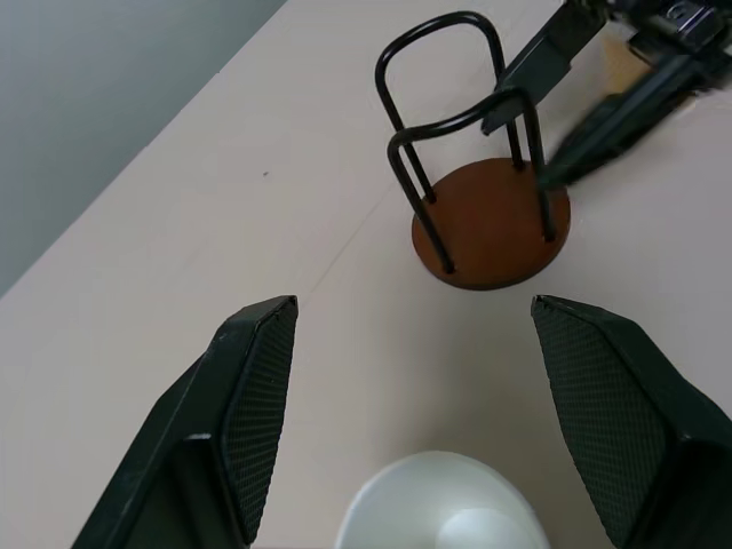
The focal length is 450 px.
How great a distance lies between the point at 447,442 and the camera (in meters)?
0.246

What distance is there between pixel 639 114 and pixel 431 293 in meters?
0.162

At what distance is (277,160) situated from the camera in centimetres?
46.3

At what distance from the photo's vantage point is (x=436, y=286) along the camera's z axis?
0.304 metres

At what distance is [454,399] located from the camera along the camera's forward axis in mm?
258

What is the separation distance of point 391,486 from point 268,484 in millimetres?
118

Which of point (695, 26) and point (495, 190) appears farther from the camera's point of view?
point (495, 190)

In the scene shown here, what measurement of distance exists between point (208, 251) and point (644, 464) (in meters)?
0.421

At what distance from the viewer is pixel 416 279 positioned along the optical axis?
31.3 cm

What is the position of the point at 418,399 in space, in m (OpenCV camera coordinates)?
(0.031, 0.073, 0.267)

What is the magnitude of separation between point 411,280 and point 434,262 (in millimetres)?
21

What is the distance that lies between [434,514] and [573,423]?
0.148m

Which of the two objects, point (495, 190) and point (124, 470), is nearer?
point (124, 470)

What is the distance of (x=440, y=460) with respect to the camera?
0.585 ft

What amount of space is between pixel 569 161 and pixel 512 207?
0.361ft

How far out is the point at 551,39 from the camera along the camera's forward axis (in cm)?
22.5

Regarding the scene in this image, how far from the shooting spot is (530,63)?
0.751 feet

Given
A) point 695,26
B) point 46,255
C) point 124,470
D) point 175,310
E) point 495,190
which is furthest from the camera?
point 46,255

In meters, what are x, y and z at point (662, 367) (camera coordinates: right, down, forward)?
(0.045, 0.014, 0.068)

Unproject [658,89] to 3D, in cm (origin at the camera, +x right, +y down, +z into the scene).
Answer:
(11.1, -7.1, 17.0)

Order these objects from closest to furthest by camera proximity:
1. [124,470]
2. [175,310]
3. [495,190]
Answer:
[124,470] → [495,190] → [175,310]

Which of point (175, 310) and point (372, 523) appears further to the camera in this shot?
point (175, 310)

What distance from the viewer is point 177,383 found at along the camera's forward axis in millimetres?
68
